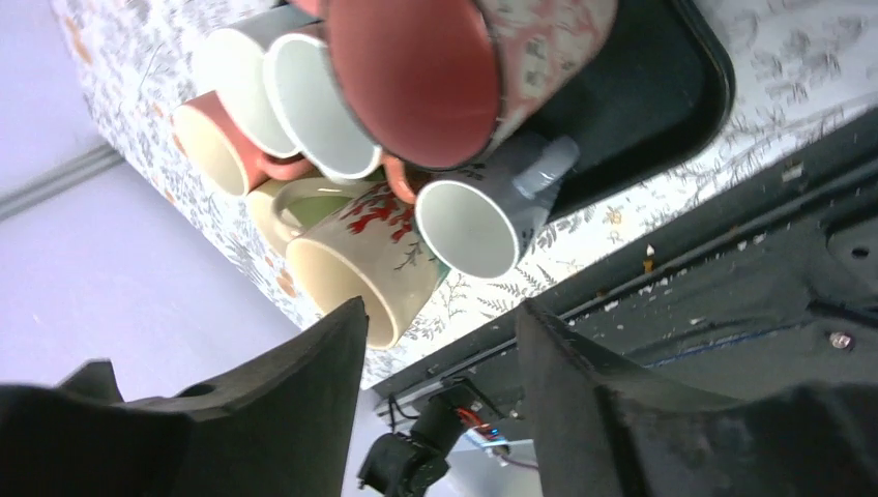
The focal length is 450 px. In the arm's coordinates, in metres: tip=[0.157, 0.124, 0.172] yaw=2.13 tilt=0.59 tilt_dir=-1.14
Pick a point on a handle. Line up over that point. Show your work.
Handle: pixel (559, 155)
Spot straight below the gripper: (615, 99)
Gap right in the image ≈ -0.007 m
Gap up in the image ≈ -0.010 m
Image right, in the arm's axes = (cos(yaw), sin(yaw)) = (cos(2.13), sin(2.13)) = (-0.531, 0.848)
Image up, in the arm's axes = (-sin(yaw), cos(yaw)) = (-0.848, -0.531)
Move = gap right * image right + gap up * image up = -0.007 * (-0.531, 0.848) + (-0.010) * (-0.848, -0.531) = (0.012, -0.001) m
Target = tip + move = (0.157, 0.124) + (0.012, -0.001) = (0.169, 0.123) m
Length of the move = sqrt(0.012^2 + (-0.001)^2) = 0.012 m
Already lined up (within 0.02 m)? 0.012 < 0.02, so yes
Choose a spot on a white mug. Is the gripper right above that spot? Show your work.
White mug: pixel (470, 214)
Spot straight below the gripper: (615, 99)
Gap right in the image ≈ -0.051 m
Gap up in the image ≈ -0.060 m
Image right, in the arm's axes = (cos(yaw), sin(yaw)) = (cos(2.13), sin(2.13)) = (-0.531, 0.848)
Image up, in the arm's axes = (-sin(yaw), cos(yaw)) = (-0.848, -0.531)
Move = gap right * image right + gap up * image up = -0.051 * (-0.531, 0.848) + (-0.060) * (-0.848, -0.531) = (0.078, -0.011) m
Target = tip + move = (0.157, 0.124) + (0.078, -0.011) = (0.235, 0.113) m
Length of the move = sqrt(0.078^2 + (-0.011)^2) = 0.079 m
Lined up (within 0.02 m)? 0.079 >= 0.02, so no
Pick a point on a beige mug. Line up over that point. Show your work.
Beige mug: pixel (363, 256)
Spot straight below the gripper: (615, 99)
Gap right in the image ≈ -0.084 m
Gap up in the image ≈ -0.062 m
Image right, in the arm's axes = (cos(yaw), sin(yaw)) = (cos(2.13), sin(2.13)) = (-0.531, 0.848)
Image up, in the arm's axes = (-sin(yaw), cos(yaw)) = (-0.848, -0.531)
Move = gap right * image right + gap up * image up = -0.084 * (-0.531, 0.848) + (-0.062) * (-0.848, -0.531) = (0.097, -0.038) m
Target = tip + move = (0.157, 0.124) + (0.097, -0.038) = (0.254, 0.086) m
Length of the move = sqrt(0.097^2 + (-0.038)^2) = 0.104 m
Already lined up (within 0.02 m)? 0.104 >= 0.02, so no
